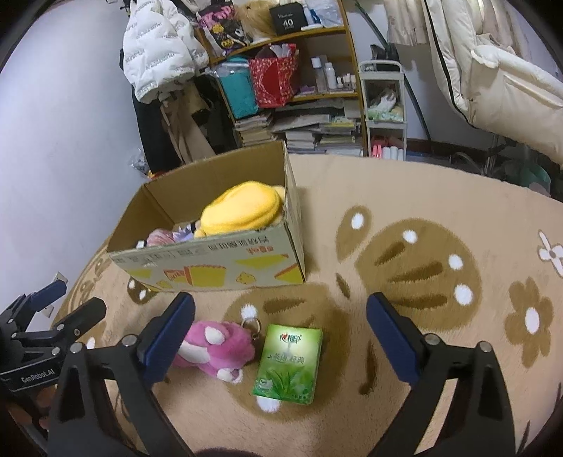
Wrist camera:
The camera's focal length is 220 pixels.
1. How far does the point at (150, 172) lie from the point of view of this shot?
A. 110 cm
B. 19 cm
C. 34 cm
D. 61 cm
A. 110 cm
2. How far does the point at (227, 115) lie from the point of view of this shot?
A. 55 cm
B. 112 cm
B. 112 cm
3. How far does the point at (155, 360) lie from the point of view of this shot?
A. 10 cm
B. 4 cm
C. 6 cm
C. 6 cm
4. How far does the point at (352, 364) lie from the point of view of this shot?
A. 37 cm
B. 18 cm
B. 18 cm
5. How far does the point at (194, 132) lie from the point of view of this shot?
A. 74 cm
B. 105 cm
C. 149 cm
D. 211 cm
B. 105 cm
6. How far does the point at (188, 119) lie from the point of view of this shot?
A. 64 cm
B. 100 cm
B. 100 cm
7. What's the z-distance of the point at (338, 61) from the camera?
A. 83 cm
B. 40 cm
A. 83 cm
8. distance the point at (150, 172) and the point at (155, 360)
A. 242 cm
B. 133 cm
B. 133 cm
